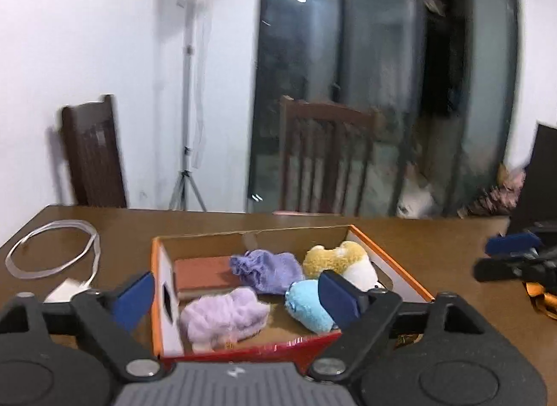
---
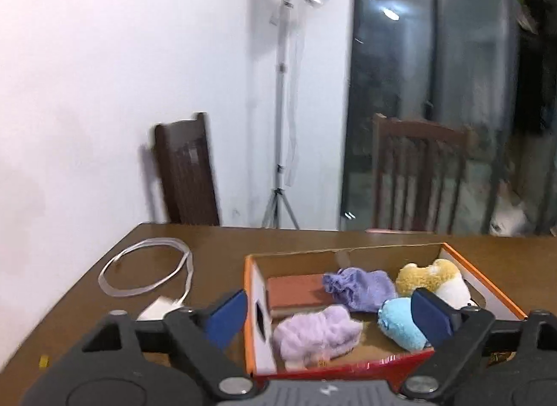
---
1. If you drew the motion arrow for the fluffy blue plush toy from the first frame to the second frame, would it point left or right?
Right.
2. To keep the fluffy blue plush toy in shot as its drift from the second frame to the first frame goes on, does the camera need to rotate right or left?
Left.
